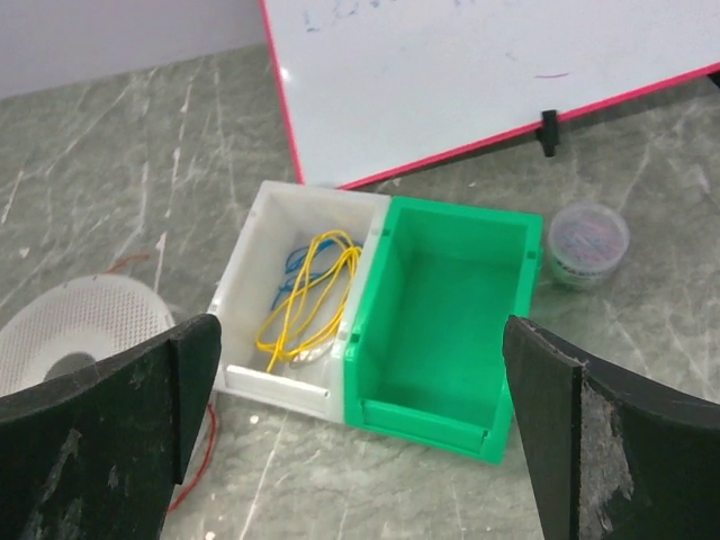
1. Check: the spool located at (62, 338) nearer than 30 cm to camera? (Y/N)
N
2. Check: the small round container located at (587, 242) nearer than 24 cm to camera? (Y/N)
N
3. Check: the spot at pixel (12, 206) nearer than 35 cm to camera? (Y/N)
N
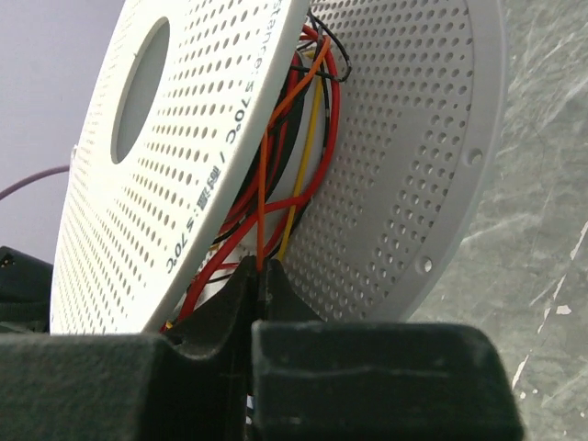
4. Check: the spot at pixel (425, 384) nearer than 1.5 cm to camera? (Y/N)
N
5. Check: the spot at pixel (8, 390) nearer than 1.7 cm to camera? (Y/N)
N
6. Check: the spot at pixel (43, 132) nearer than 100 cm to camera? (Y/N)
Y
